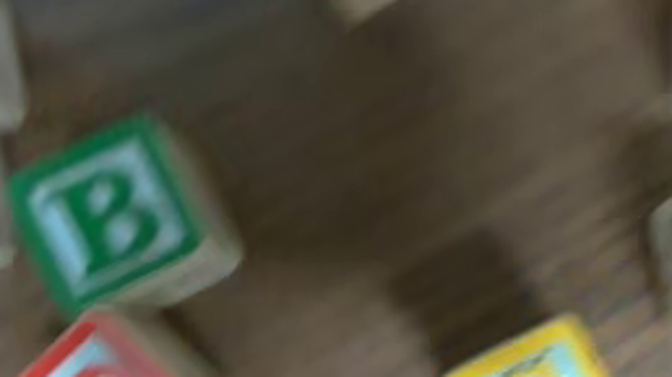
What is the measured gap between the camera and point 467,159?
0.20 m

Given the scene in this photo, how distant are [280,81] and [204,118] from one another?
1.9 cm

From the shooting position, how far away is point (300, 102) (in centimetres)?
20.7

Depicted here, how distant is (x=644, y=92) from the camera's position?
0.20 metres

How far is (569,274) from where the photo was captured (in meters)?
0.19

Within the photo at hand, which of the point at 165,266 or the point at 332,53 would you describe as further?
the point at 332,53

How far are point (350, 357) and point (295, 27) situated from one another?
80 millimetres

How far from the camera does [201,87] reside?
21.1cm

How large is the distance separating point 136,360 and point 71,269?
0.02m

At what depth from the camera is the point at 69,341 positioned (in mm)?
172

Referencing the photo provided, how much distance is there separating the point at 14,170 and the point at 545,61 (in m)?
0.12

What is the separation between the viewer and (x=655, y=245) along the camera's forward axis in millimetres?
187

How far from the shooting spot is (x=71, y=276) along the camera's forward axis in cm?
17.5

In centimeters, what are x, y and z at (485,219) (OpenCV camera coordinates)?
(3.5, 0.7, 19.6)

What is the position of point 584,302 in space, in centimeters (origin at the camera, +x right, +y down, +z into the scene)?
(5.7, 2.6, 18.9)

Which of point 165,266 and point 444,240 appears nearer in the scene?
point 165,266

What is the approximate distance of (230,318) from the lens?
199 millimetres

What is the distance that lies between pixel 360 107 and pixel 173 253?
5.8cm

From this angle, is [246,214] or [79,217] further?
[246,214]

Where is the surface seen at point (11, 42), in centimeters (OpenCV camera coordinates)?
(-7.2, -3.3, 21.6)
